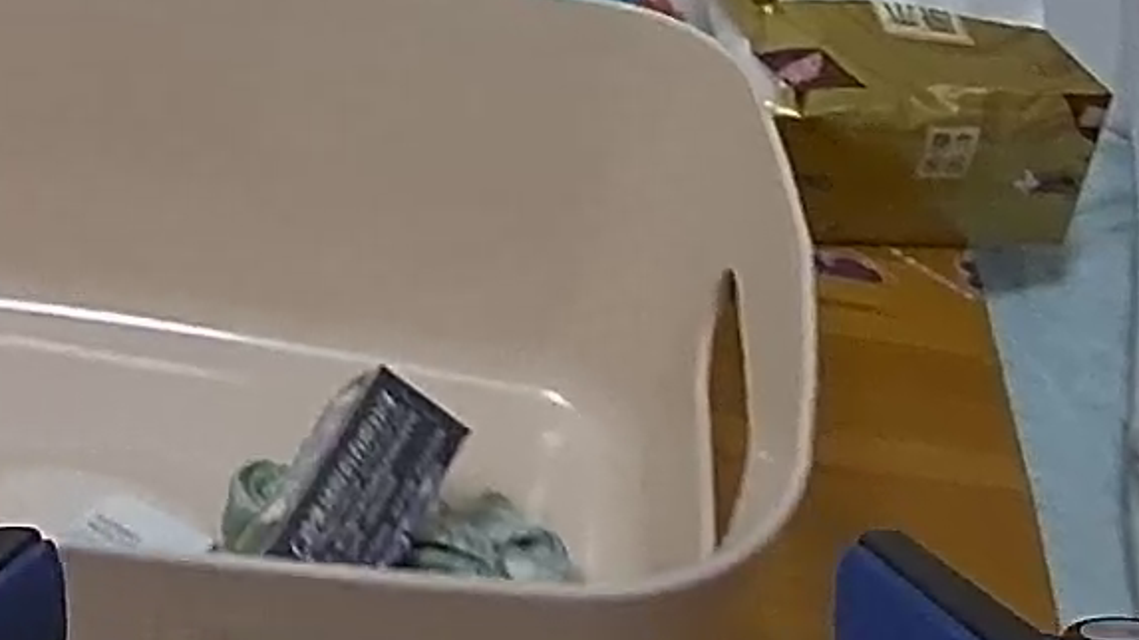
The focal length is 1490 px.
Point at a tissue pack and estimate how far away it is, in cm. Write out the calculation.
Location: (931, 128)
Opposite edges: (857, 243), (910, 5)
Size in pixels = √((910 − 857)² + (243 − 5)²) = 244 px
Actual size ≈ 8.5 cm
Depth = focal length × actual size / size in pixels = 1490 × 8.5 / 244 = 51.9 cm
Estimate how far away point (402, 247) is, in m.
0.40
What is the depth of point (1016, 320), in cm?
53.8
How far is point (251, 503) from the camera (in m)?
0.32
